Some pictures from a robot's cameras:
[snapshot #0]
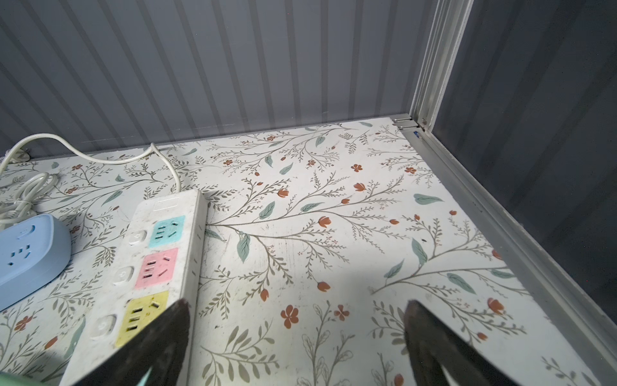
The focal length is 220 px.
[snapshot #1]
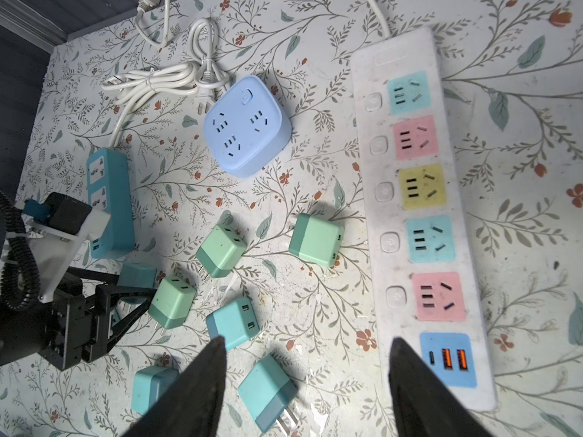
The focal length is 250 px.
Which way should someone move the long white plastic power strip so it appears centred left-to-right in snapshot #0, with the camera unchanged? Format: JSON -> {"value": "right"}
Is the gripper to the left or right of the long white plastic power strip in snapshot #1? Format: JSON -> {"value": "left"}
